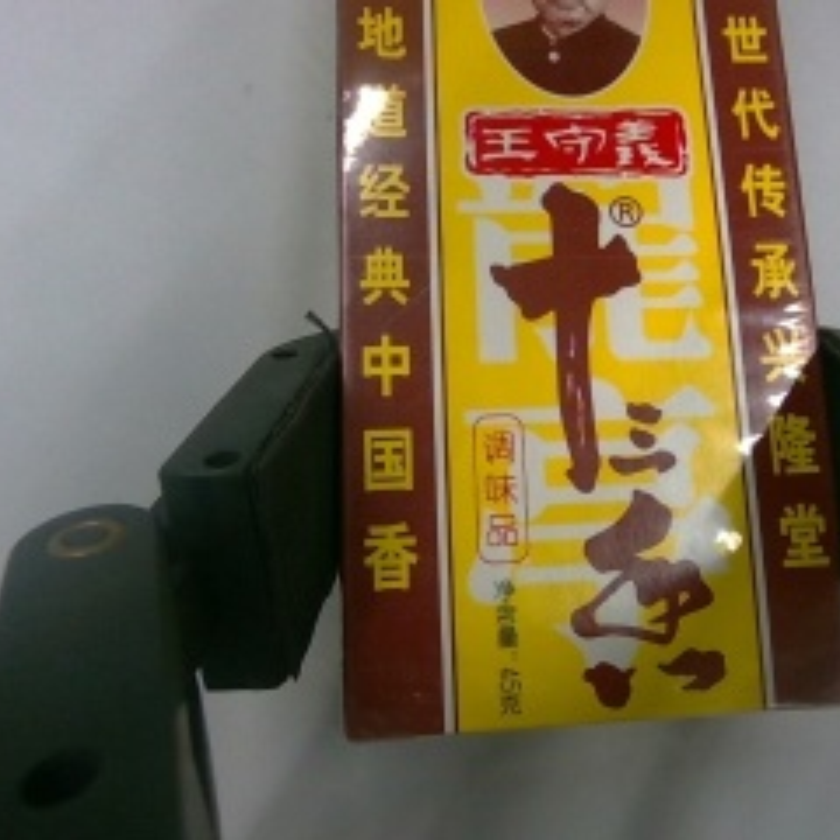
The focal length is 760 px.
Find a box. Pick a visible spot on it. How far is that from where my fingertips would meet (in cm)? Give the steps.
Where the fingertips would meet: at (565, 387), depth ≈ 10.8 cm
Box: at (589, 561), depth ≈ 7.8 cm
Ahead = object depth - fingertip depth = 7.8 - 10.8 = -3.0 cm
Right of the fingertips ≈ 0.1 cm
Down from the fingertips ≈ 1.9 cm
Total distance = sqrt(ahead^2 + right^2 + down^2) = sqrt((-3.0)^2 + 0.1^2 + 1.9^2) = 3.6 cm
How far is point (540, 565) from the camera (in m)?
0.08
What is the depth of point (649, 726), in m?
0.11
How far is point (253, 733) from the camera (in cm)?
9.9
